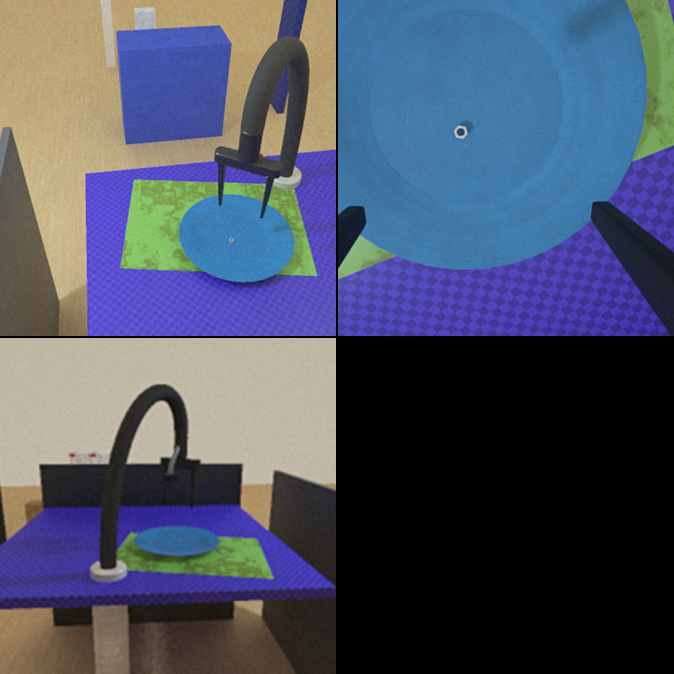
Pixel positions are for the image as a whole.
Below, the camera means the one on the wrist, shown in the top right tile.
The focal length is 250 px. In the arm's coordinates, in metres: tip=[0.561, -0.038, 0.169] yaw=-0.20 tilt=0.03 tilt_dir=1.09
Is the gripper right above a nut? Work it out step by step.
Nut: at (458, 135)
Where the gripper would land: (475, 140)
Offset right in the picture ≈ -0.014 m
Offset up in the picture ≈ 0.005 m
Picture right, in the arm's axes = (cos(yaw), sin(yaw)) = (cos(-0.20), sin(-0.20)) = (0.980, -0.199)
Picture up, in the arm's axes = (-sin(yaw), cos(yaw)) = (0.199, 0.980)
Move = offset right · picture right + offset up · picture up = -0.014 · (0.980, -0.199) + 0.005 · (0.199, 0.980) = (-0.013, 0.008) m
New position = tip + move = (0.561, -0.038) + (-0.013, 0.008) = (0.548, -0.030) m
Distance to move = √((-0.013)² + 0.008²) = 0.015 m
Lined up (within 0.02 m)? 0.015 < 0.02, so yes
